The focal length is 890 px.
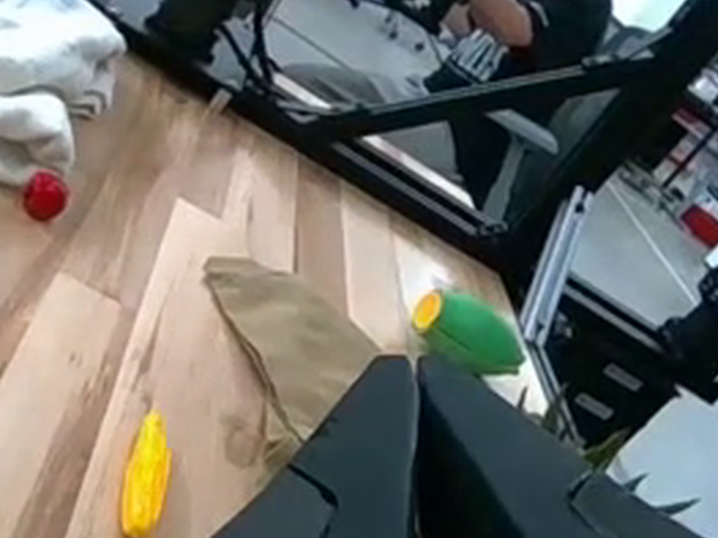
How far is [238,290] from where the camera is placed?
0.512 m

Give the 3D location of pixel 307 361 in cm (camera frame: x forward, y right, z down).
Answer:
(49.6, -2.9, 5.2)

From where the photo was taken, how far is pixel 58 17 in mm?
566

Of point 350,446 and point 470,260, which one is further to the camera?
point 470,260

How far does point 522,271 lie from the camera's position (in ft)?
2.722

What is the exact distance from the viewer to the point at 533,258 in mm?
825

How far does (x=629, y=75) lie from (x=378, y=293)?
0.308m

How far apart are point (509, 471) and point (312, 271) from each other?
525 millimetres

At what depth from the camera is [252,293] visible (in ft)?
1.703

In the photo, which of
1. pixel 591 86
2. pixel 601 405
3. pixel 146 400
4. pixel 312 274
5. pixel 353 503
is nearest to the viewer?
pixel 353 503

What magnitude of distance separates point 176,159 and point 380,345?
19.1 cm

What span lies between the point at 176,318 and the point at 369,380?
0.373 meters

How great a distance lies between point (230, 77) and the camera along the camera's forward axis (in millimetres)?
749

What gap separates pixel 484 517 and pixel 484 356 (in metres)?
0.541

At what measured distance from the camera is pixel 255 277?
533 millimetres

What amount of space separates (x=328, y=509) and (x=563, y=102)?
2.547ft

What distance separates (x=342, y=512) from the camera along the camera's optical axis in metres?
0.067

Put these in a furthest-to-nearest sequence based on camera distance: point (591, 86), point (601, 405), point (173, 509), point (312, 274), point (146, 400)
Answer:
point (601, 405)
point (591, 86)
point (312, 274)
point (146, 400)
point (173, 509)

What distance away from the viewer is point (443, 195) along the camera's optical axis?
845mm

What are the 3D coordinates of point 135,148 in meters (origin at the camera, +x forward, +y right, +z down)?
(0.587, -0.150, -0.080)

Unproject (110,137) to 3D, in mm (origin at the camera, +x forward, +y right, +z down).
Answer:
(576, -163, -86)

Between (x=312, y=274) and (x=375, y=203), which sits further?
(x=375, y=203)

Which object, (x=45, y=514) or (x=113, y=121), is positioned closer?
(x=45, y=514)
